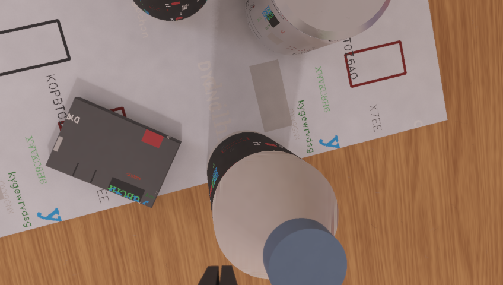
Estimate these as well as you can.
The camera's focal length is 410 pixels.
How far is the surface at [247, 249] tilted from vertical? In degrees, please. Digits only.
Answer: 27
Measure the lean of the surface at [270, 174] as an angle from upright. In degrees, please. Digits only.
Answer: 27
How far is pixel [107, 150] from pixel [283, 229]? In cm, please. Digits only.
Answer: 20.1
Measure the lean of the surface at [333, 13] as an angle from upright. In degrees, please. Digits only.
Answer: 90
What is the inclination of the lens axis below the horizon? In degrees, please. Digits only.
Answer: 79
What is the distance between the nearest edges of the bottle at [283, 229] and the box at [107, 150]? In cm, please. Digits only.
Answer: 2.5
